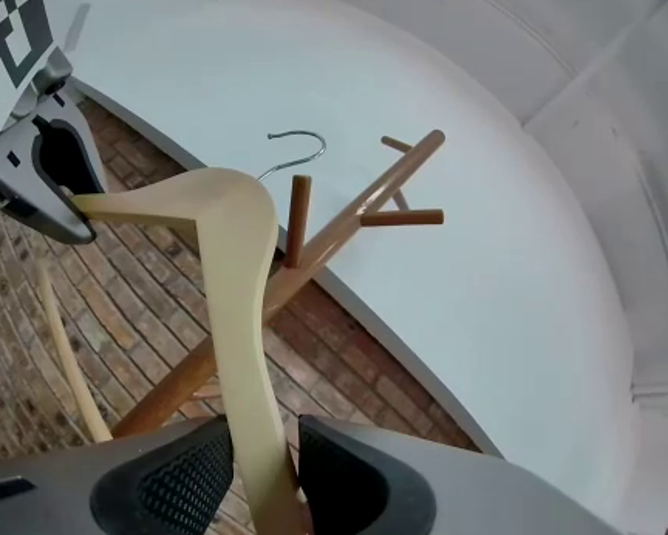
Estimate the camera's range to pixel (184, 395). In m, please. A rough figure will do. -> Roughly 0.16 metres from the viewpoint.
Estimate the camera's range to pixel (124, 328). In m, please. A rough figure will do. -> Roughly 0.38 metres from the viewpoint.
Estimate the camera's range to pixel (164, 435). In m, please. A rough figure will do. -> Roughly 0.06 metres from the viewpoint.
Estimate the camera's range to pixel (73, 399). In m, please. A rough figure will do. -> Roughly 0.27 metres from the viewpoint.
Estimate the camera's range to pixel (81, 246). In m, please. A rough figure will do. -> Roughly 0.39 metres from the viewpoint.
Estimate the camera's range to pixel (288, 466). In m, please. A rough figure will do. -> Roughly 0.08 metres from the viewpoint.
